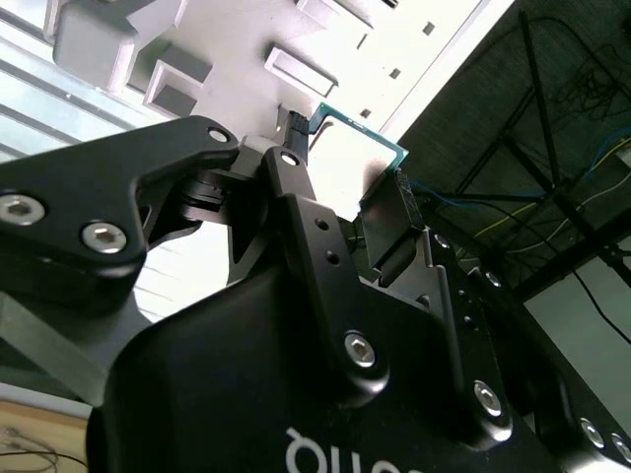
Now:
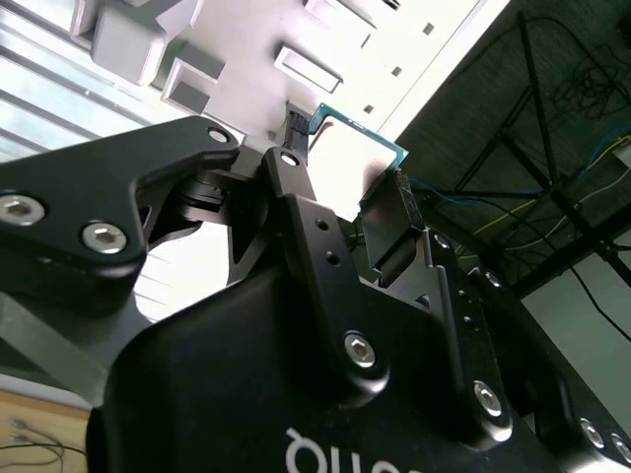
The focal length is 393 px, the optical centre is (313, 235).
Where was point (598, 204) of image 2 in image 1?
[601, 206]
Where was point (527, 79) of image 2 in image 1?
[530, 80]
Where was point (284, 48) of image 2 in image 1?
[275, 49]
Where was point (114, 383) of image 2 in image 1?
on the gripper
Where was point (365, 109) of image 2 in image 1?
[361, 114]
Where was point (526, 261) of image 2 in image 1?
[528, 264]
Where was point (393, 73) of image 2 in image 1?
[392, 75]
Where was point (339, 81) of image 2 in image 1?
[334, 84]
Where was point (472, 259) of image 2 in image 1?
[473, 261]
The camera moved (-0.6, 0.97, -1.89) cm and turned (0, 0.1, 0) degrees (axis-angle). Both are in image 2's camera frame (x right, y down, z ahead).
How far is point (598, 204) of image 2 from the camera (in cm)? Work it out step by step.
Same point in image 1: (601, 206)
Lens distortion: small
Without the rotation = (601, 206) rotated by (0, -0.1, 0) degrees = (600, 206)
Shift in x = 600 - 598 = 2 px, too small to triangulate
Depth ≈ 145.7 cm
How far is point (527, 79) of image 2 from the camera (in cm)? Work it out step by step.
Same point in image 1: (530, 80)
Lens distortion: small
Without the rotation = (530, 80) rotated by (0, -0.1, 0) degrees = (529, 80)
Shift in x = 529 - 527 = 2 px, too small to triangulate
Depth ≈ 115.9 cm
